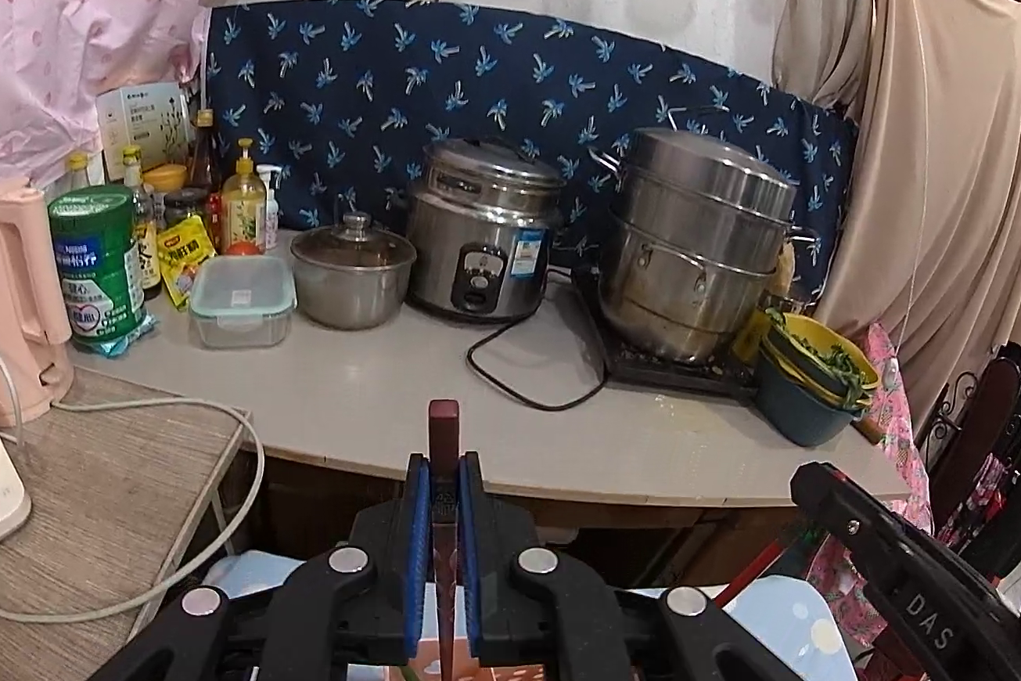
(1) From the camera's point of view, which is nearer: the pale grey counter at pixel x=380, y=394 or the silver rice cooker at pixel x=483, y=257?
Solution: the pale grey counter
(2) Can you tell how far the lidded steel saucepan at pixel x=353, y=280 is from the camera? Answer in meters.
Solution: 0.654 meters
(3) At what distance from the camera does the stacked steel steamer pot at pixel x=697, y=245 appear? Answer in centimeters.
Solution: 57.2 centimeters
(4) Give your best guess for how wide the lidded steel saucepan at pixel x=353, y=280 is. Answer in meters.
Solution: 0.175 meters
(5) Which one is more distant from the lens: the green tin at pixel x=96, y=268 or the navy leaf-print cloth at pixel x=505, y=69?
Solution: the navy leaf-print cloth
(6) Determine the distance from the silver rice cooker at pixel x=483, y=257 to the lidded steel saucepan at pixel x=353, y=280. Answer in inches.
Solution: 7.4 inches
